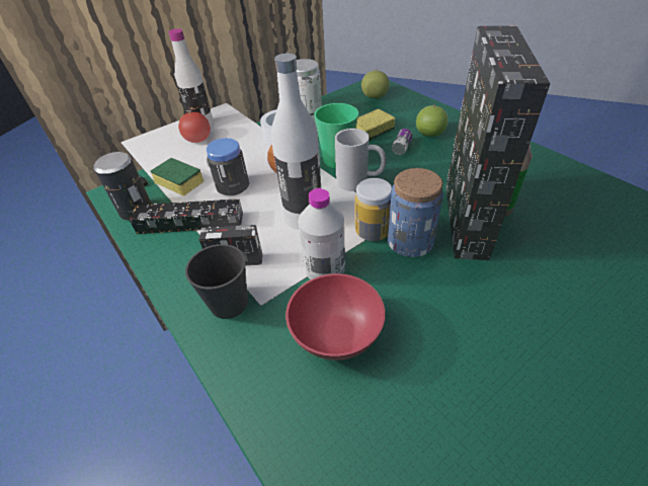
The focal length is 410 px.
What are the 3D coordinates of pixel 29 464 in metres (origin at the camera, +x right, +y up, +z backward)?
(-0.946, -0.712, -1.316)

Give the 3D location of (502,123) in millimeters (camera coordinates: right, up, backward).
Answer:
(225, 151, -516)

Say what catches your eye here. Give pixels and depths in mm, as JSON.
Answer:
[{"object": "jar", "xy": [414, 212], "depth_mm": 628}, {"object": "battery", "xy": [402, 142], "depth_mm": 906}]

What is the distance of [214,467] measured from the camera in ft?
4.20

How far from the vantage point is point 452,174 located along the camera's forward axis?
76.9cm

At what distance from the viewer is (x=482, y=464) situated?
1.551ft

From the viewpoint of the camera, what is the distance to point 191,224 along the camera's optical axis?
76.8 cm

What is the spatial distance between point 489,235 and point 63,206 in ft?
7.74

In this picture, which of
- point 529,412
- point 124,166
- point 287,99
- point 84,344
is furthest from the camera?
point 84,344

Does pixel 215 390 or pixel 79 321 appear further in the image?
pixel 79 321

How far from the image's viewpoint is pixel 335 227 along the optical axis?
600mm

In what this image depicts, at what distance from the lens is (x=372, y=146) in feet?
2.59

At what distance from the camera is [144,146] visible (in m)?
1.01

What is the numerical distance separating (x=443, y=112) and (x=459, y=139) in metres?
0.25

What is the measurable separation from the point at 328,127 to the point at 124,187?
15.99 inches

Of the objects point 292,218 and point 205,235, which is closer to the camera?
point 205,235

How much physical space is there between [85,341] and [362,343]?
4.860 ft

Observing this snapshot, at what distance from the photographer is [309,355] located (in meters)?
0.58
